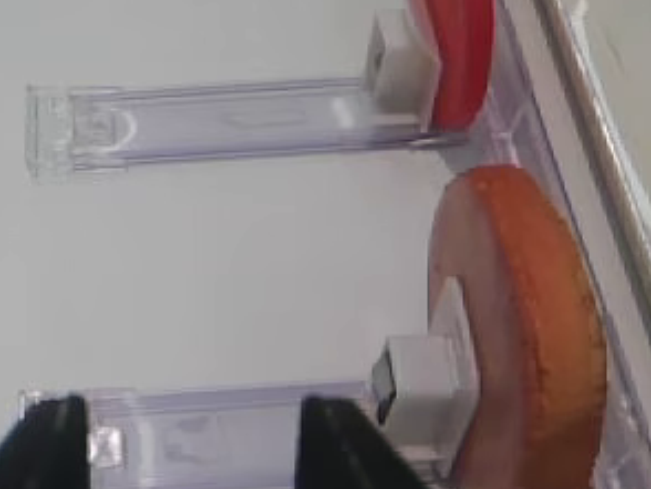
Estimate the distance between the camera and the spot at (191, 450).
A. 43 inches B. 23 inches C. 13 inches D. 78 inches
C
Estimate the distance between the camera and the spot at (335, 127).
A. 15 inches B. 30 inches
A
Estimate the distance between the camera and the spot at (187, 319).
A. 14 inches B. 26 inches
A
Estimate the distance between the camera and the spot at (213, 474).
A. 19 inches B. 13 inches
B
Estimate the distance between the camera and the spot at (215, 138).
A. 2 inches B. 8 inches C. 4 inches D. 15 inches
D
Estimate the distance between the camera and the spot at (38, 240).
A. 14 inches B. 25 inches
A
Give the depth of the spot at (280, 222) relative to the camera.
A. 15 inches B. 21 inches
A
